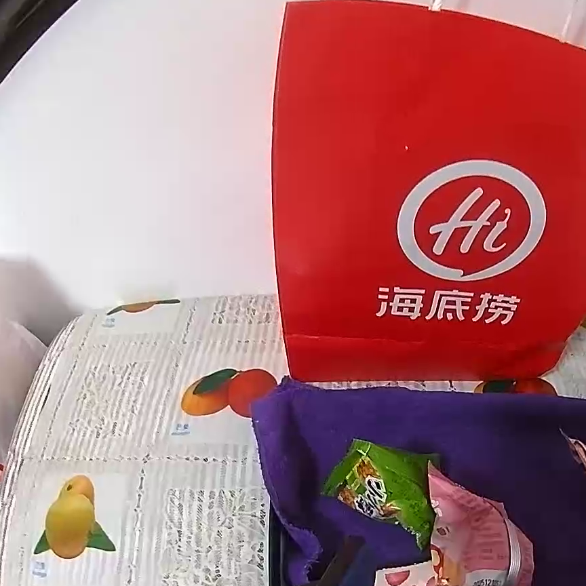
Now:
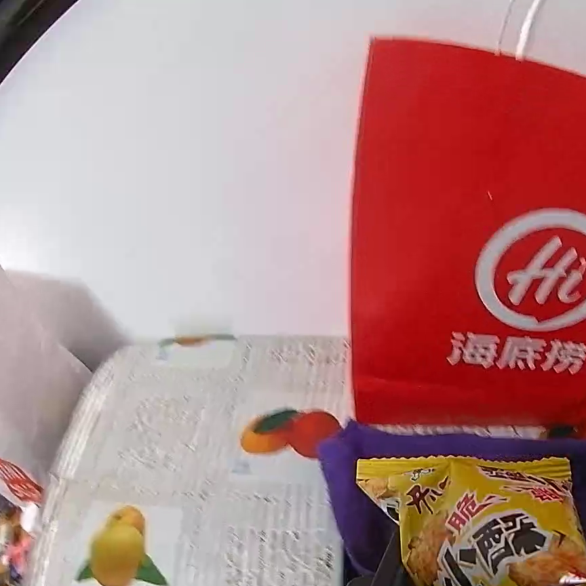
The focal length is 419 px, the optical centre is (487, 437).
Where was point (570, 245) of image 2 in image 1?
[493, 194]
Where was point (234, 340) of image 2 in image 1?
[178, 304]
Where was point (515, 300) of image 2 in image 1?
[438, 251]
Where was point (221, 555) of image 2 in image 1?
[163, 517]
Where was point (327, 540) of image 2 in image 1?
[260, 497]
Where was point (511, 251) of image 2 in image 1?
[431, 203]
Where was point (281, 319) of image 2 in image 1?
[223, 280]
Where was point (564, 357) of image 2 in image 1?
[494, 308]
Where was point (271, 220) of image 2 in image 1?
[210, 183]
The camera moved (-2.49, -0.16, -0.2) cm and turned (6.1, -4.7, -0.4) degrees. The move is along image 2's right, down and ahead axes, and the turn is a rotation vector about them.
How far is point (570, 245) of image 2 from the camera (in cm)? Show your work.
Match in image 1: (493, 194)
Lens distortion: too large to triangulate
Depth by eye: about 21.0 cm
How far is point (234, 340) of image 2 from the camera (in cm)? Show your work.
Match in image 1: (178, 304)
Lens distortion: too large to triangulate
Depth by eye: about 34.5 cm
